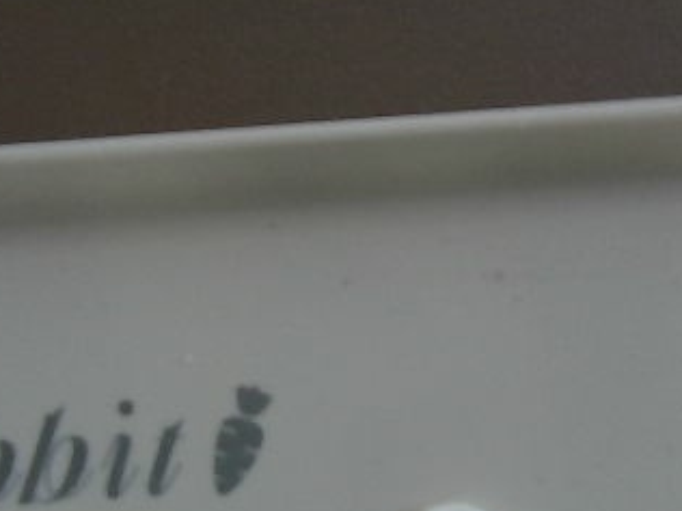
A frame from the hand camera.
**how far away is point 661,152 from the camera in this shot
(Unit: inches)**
5.9 inches

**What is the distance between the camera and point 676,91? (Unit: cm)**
15.4 centimeters

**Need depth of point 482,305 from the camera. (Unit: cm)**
15.2 centimeters

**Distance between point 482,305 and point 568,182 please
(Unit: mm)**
23 millimeters

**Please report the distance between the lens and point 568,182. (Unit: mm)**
152 millimeters

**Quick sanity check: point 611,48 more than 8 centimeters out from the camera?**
Yes

